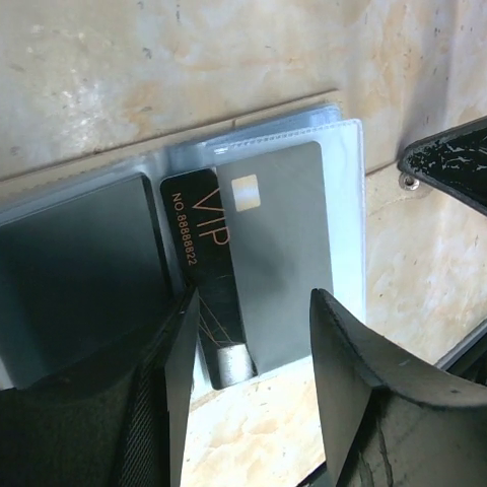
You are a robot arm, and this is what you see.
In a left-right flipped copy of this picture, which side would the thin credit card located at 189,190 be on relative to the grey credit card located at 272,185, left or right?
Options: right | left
right
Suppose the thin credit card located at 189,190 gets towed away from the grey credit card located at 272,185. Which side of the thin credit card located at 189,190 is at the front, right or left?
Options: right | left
left
